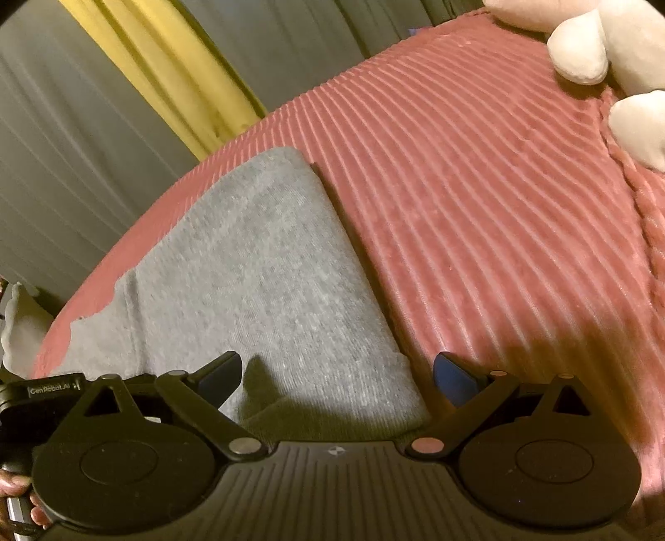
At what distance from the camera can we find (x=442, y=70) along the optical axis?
301 millimetres

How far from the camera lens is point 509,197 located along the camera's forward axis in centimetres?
17.7

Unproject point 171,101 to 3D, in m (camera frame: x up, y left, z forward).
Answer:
(0.701, 0.652, 0.919)

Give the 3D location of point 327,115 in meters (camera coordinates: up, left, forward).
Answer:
(0.218, 0.016, 0.362)

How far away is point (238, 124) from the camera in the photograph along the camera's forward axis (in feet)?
3.659

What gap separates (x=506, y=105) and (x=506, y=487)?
0.296 m

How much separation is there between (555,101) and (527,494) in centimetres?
29.3

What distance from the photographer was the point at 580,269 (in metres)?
0.128

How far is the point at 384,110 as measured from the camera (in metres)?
0.304

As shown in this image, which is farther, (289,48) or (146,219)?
(289,48)

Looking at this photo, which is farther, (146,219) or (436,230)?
(146,219)

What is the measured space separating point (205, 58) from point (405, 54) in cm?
91.1

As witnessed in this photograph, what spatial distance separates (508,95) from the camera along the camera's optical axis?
22.5 centimetres

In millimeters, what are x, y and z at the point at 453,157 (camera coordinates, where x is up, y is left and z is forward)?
(99, -90, 219)

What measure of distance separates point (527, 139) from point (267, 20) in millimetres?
1140

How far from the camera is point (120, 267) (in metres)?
0.467

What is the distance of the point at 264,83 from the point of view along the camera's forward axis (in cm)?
100.7

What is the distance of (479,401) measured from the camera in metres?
0.073

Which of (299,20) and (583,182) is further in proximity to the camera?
(299,20)

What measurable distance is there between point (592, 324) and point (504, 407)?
8.9 cm

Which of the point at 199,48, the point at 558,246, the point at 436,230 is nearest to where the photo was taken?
the point at 558,246

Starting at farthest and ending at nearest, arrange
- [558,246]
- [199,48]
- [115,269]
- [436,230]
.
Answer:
[199,48]
[115,269]
[436,230]
[558,246]

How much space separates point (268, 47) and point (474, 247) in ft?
3.897
